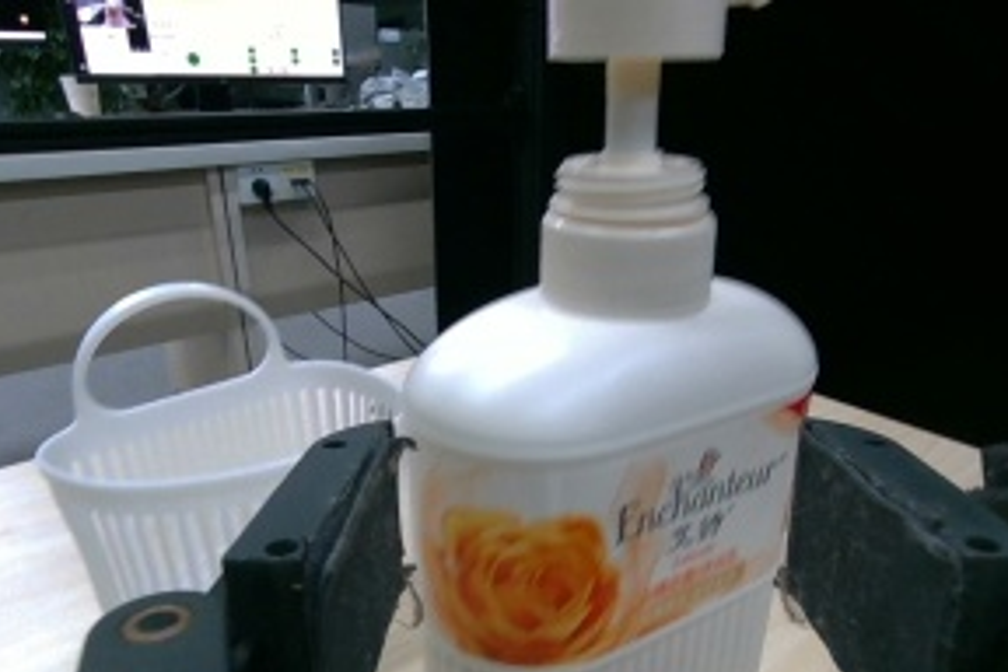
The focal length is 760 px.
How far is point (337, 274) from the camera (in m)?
1.839
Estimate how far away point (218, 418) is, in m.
0.338
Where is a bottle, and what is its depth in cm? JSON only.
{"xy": [603, 411], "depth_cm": 13.6}
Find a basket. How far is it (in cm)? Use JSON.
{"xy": [145, 505], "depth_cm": 26.4}
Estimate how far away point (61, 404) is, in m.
2.149
